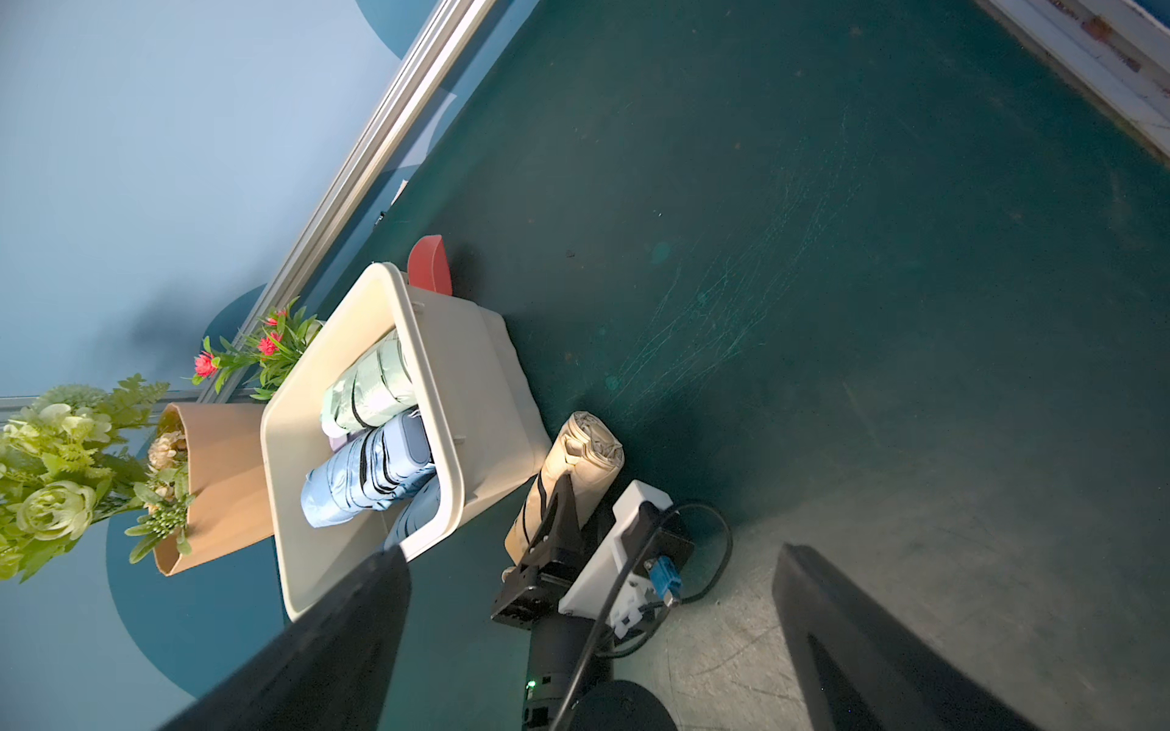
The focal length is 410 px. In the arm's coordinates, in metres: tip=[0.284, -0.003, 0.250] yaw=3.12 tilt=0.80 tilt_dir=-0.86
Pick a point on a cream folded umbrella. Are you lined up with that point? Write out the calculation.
Cream folded umbrella: at (585, 453)
Spot straight below the gripper: (776, 457)
Gap right in the image: about -0.140 m
Gap up in the image: about -0.004 m
Image right, in the arm's axes = (cos(yaw), sin(yaw)) = (cos(3.12), sin(3.12)) = (-1.000, 0.022)
Image up, in the arm's axes = (-sin(yaw), cos(yaw)) = (-0.022, -1.000)
Move = gap right * image right + gap up * image up = -0.140 * (-1.000, 0.022) + (-0.004) * (-0.022, -1.000) = (0.140, 0.001) m
Target = tip + move = (0.284, -0.003) + (0.140, 0.001) = (0.424, -0.002) m
Distance to move = sqrt(0.140^2 + 0.001^2) = 0.140 m
Lined up (within 0.02 m)? 0.140 >= 0.02, so no
